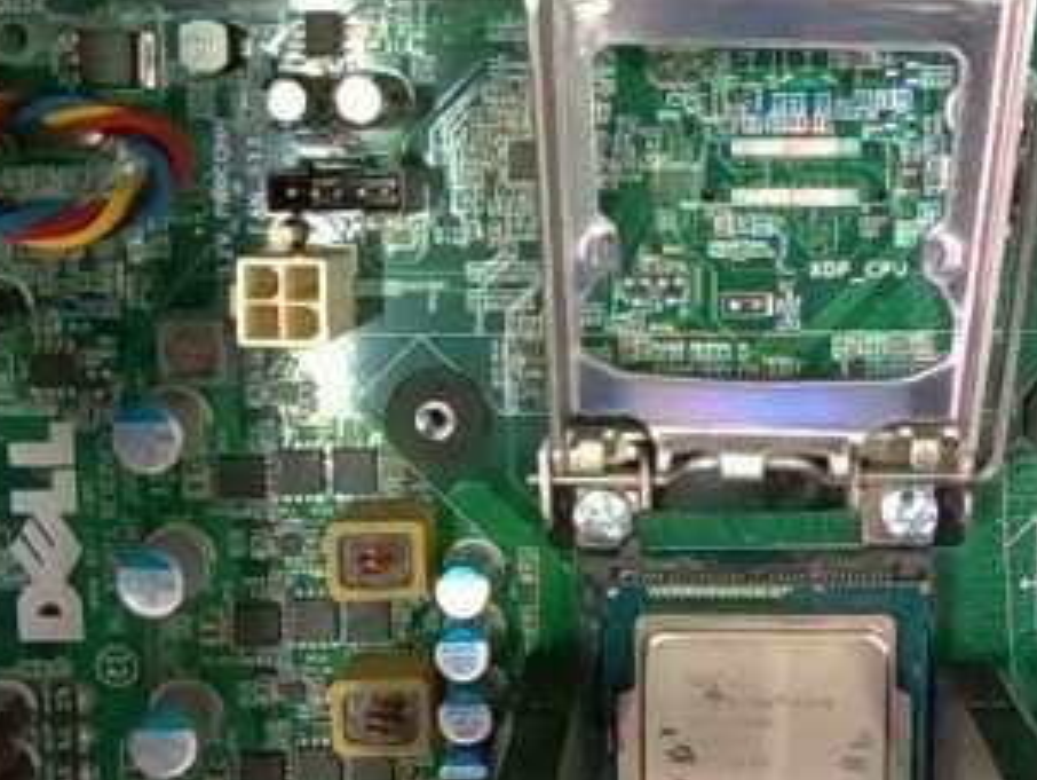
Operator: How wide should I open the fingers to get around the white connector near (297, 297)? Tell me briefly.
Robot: Maybe 0.013 m.
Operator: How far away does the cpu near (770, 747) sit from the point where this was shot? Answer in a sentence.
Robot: It's roughly 0.157 m from the lens.
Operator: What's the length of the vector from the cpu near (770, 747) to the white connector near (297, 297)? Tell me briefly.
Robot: About 0.074 m apart.
